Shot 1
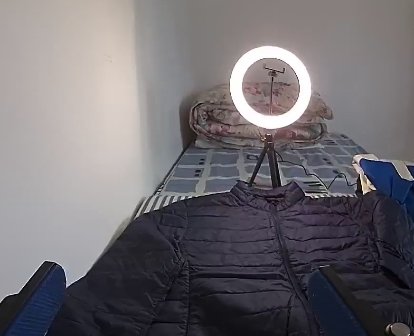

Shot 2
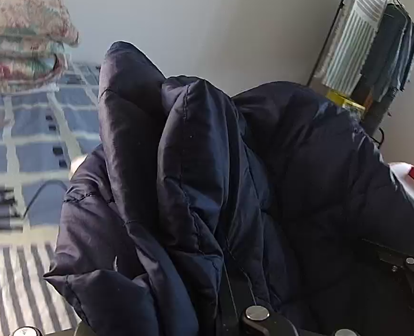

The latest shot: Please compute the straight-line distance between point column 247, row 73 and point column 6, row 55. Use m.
1.45 m.

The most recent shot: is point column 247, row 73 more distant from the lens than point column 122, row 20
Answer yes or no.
Yes.

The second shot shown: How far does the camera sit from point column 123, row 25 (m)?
1.24 m.

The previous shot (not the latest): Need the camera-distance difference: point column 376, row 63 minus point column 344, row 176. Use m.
0.59 m.

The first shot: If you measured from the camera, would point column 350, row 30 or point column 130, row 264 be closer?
Point column 130, row 264.

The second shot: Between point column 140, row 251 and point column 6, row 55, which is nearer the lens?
Point column 140, row 251.

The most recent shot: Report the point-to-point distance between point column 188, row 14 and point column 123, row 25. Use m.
0.35 m.

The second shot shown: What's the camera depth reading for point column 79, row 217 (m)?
0.09 m.

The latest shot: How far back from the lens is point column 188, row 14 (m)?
1.38 m.

